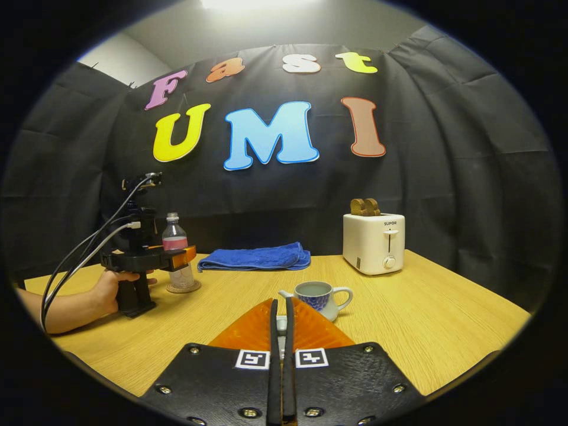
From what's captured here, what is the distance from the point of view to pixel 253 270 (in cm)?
54.6

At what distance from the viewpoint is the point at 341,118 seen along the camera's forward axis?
636 mm

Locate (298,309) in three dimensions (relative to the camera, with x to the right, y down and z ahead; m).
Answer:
(0.011, 0.077, 0.117)

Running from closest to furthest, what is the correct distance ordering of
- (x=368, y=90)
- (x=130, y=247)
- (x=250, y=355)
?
1. (x=250, y=355)
2. (x=130, y=247)
3. (x=368, y=90)

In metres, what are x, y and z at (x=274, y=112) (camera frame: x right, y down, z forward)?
(-0.034, -0.457, 0.658)

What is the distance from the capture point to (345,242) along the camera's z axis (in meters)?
0.577

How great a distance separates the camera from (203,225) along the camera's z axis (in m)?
0.706

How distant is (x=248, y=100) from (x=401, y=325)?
36.90 inches

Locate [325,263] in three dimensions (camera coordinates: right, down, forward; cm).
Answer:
(13.6, 18.5, 58.3)

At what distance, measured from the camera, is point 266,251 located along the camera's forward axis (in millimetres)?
648

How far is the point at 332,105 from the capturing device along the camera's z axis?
0.637 metres

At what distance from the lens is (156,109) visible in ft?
2.304

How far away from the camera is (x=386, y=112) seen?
2.034 feet

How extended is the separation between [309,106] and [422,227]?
69.5cm

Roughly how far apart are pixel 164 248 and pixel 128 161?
74.1 cm

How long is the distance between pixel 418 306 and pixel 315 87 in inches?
35.76

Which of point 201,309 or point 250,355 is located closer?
point 250,355

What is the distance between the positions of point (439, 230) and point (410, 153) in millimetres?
364

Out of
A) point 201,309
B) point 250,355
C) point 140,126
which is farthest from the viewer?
point 140,126

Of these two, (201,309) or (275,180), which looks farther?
(275,180)

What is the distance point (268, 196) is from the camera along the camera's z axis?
670 mm

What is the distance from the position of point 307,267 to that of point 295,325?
0.474m

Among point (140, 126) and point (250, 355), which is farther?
point (140, 126)
